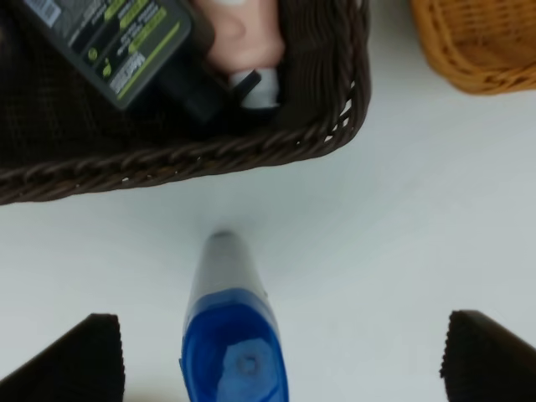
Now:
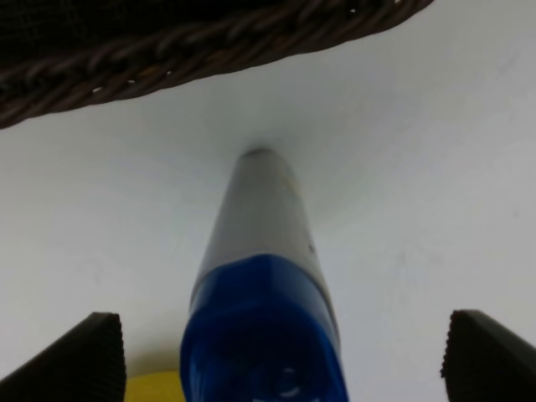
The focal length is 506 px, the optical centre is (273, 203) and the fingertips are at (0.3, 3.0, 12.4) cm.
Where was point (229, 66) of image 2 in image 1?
[217, 170]
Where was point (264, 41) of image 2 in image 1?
[241, 157]
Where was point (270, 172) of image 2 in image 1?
[232, 246]
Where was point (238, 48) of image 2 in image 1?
[223, 160]
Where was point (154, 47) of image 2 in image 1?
[168, 155]
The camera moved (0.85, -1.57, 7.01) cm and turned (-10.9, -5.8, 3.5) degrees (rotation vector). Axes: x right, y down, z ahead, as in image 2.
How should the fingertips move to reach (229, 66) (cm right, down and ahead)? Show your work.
In image 1: (217, 170)
Lens distortion: small
Without the rotation = (217, 170) rotated by (10.9, 5.8, -3.5) degrees = (263, 73)
Shift in x = 263 - 229 = 34 px
Pixels from centre = 263 - 273 = -10 px
Depth = (focal length * move right - pixels from centre * move ahead) / shift = (506 * 0.85 - (-10) * 7.01) / 34 = (430.1 - (-70.1)) / 34 = 500.2 / 34 = 14.7 cm
Right of the camera = (x - centre x) * depth / focal length = (229 - 273) * 14.7 / 506 = -1.3 cm
Down from the camera = (y - centre y) * depth / focal length = (66 - 203) * 14.7 / 506 = -4.0 cm
Offset = (right, down, depth) - fingertips = (-1.3, -4.0, 14.7) - (0.3, 3.0, 12.4) = (-1.6, -7.0, 2.3) cm
Would closing now pinch that exact spot? no
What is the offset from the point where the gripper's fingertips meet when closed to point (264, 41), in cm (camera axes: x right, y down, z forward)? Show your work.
In image 1: (241, 157)
Lens distortion: small
Without the rotation = (241, 157) rotated by (10.9, 5.8, -3.5) degrees = (286, 58)
Shift in x = 286 - 264 = 22 px
Pixels from centre = 286 - 273 = 13 px
Depth = (focal length * move right - pixels from centre * move ahead) / shift = (506 * 0.85 - 13 * 7.01) / 22 = (430.1 - 91.13) / 22 = 338.97 / 22 = 15.4 cm
Right of the camera = (x - centre x) * depth / focal length = (264 - 273) * 15.4 / 506 = -0.3 cm
Down from the camera = (y - centre y) * depth / focal length = (41 - 203) * 15.4 / 506 = -4.9 cm
Offset = (right, down, depth) - fingertips = (-0.3, -4.9, 15.4) - (0.3, 3.0, 12.4) = (-0.6, -7.9, 3.0) cm
Would closing now pinch that exact spot? no
